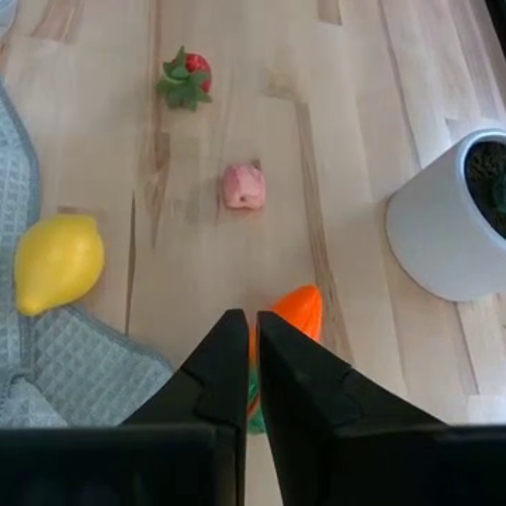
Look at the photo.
Prompt: The yellow lemon at [59, 255] — how wide is it in reality? Measure in centimeters. Digits only.
Response: 4

Prompt: The white pot at [460, 259] — depth? Measure in centimeters. Digits only.
Response: 28

Prompt: So how far is the yellow lemon at [59, 255] from the white pot at [460, 259]? Measure in centimeters. Digits only.
Response: 23

